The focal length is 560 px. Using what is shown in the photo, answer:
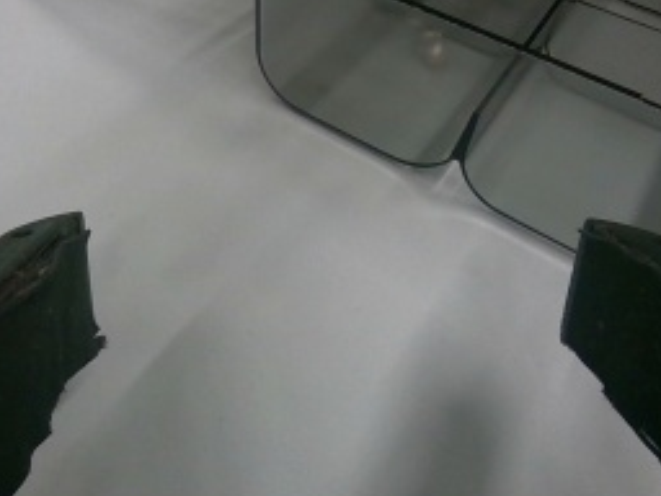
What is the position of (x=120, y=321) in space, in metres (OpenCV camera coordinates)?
(-0.045, 0.016, 0.117)

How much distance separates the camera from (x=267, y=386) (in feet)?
0.372

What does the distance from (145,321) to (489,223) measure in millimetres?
85

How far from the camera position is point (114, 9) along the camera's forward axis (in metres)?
0.176

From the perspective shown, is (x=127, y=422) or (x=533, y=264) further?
(x=533, y=264)

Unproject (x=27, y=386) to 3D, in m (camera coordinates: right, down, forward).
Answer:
(-0.039, 0.018, 0.068)

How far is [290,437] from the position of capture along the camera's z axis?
10.8 centimetres

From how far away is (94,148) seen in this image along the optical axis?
0.142 metres

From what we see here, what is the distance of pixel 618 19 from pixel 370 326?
0.152 metres

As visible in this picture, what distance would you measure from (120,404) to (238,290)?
34 millimetres

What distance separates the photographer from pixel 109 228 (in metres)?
0.129

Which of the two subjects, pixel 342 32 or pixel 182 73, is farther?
pixel 182 73

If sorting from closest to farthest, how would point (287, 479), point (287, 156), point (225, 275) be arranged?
1. point (287, 479)
2. point (225, 275)
3. point (287, 156)

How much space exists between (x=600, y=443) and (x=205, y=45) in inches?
5.77

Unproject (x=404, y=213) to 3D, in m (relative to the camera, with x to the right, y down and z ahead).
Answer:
(0.018, -0.009, 0.142)

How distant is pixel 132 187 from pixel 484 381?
9.3cm

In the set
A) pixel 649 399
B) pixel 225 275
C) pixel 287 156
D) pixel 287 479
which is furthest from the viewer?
pixel 287 156

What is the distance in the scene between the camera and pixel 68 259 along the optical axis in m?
0.080

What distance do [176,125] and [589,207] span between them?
0.104 meters

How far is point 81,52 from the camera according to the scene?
16.2 cm

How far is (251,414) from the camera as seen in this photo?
4.32 inches

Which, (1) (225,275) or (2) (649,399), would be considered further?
(1) (225,275)

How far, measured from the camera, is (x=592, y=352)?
3.58 inches
